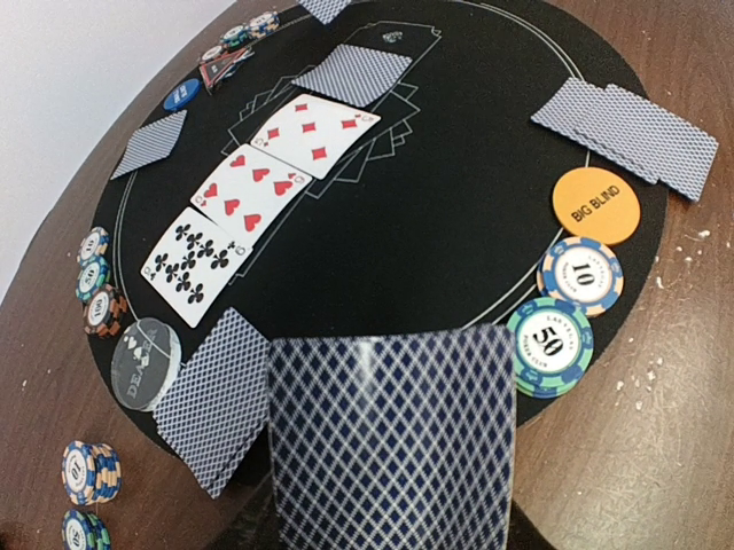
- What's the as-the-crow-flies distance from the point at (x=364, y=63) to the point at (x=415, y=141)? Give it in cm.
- About 11 cm.
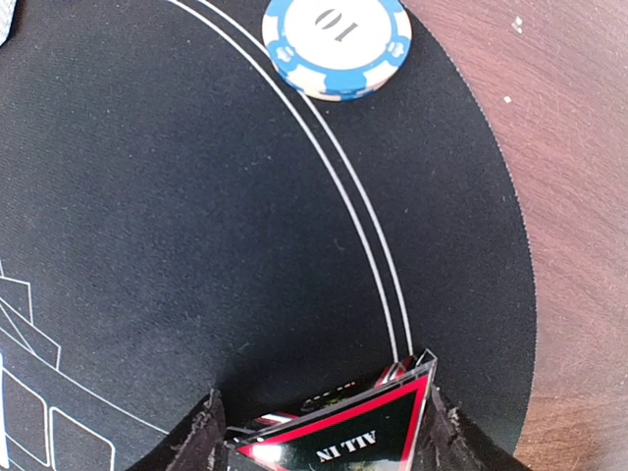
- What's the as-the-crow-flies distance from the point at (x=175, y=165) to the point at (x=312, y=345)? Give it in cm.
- About 7 cm.
